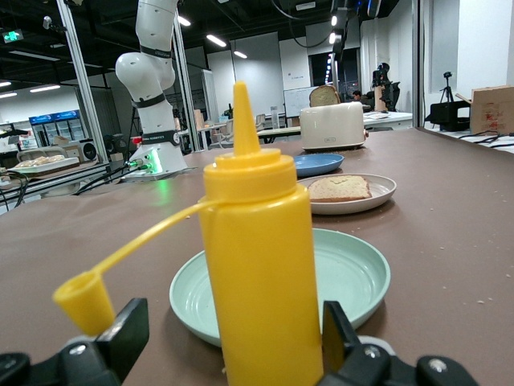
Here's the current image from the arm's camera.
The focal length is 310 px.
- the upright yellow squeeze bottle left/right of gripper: right
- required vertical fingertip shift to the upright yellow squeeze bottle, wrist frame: up: 4.0 cm
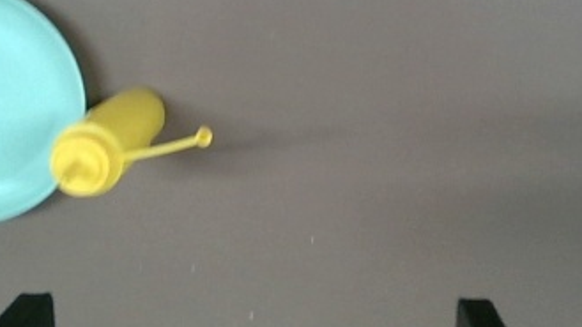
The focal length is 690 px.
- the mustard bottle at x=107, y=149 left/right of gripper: left
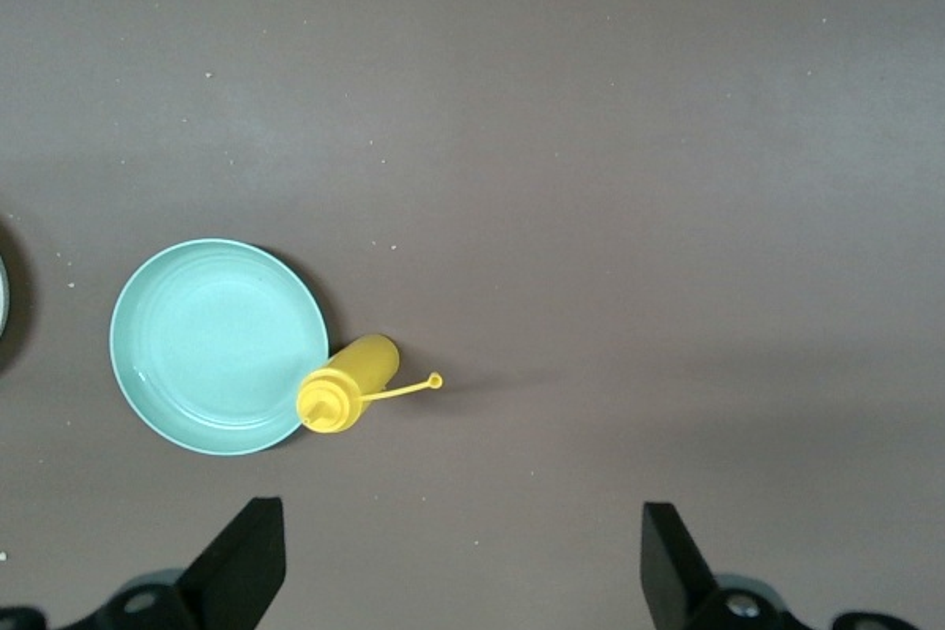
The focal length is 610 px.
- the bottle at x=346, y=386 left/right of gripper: left
